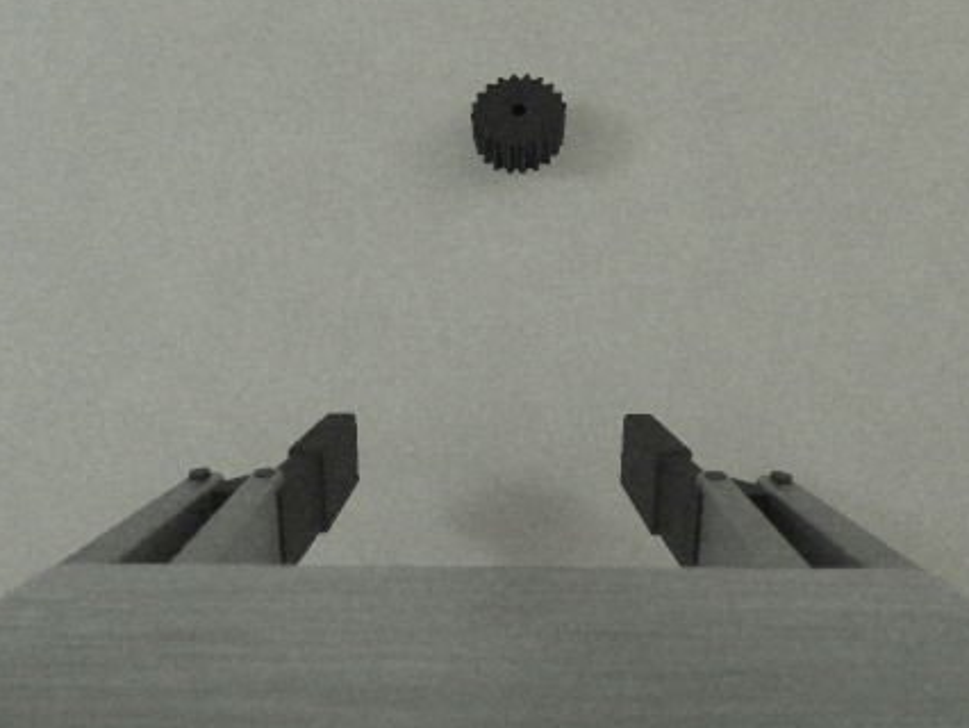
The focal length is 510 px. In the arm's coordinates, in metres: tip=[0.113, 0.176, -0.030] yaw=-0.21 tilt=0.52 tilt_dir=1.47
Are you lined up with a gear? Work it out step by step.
Gear: pixel (519, 123)
Where the gripper would land: (492, 458)
Error right in the image ~ 0.013 m
Error up in the image ~ 0.146 m
Image right, in the arm's axes = (cos(yaw), sin(yaw)) = (cos(-0.21), sin(-0.21)) = (0.978, -0.208)
Image up, in the arm's axes = (-sin(yaw), cos(yaw)) = (0.208, 0.978)
Move = error right * image right + error up * image up = 0.013 * (0.978, -0.208) + 0.146 * (0.208, 0.978) = (0.043, 0.140) m
New position = tip + move = (0.113, 0.176) + (0.043, 0.140) = (0.156, 0.316) m
Length of the move = sqrt(0.043**2 + 0.140**2) = 0.146 m
Lined up (within 0.02 m)? 0.146 >= 0.02, so no
